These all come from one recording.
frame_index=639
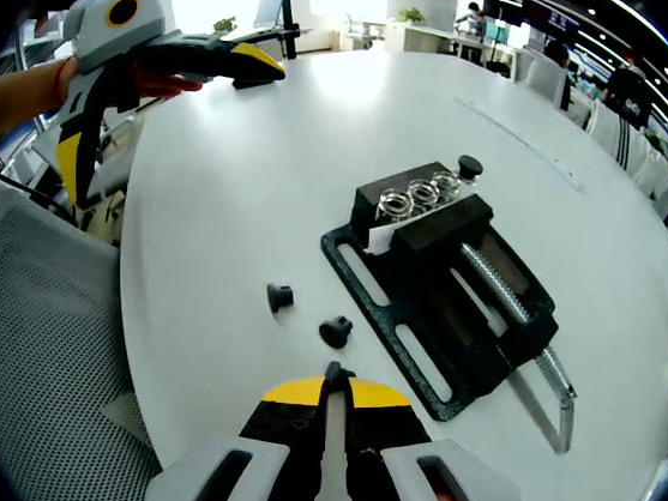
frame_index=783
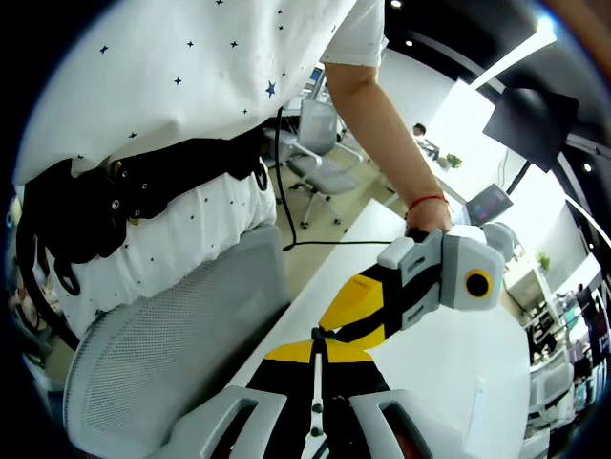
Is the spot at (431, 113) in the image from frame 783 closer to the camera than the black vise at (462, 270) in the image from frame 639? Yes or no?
No.
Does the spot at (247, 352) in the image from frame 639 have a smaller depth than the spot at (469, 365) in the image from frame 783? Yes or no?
Yes.
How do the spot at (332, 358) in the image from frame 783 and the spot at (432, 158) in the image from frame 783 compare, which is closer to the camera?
spot at (332, 358) in the image from frame 783
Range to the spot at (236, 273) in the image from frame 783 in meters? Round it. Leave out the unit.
0.24
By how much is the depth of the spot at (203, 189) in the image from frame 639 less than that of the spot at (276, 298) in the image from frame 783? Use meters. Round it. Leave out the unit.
0.09
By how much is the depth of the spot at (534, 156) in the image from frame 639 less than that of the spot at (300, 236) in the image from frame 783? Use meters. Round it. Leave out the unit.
1.24
